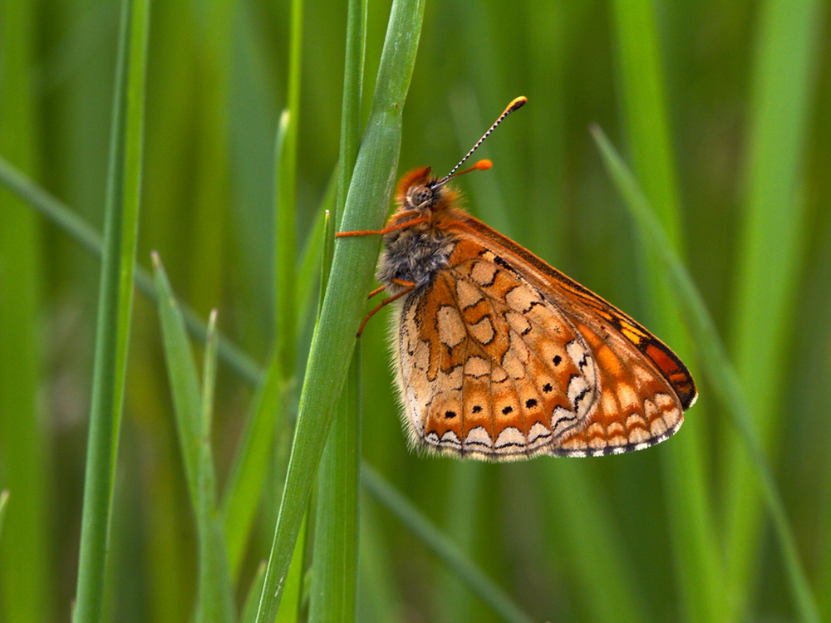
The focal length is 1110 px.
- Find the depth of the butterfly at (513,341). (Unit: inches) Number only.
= 3.1
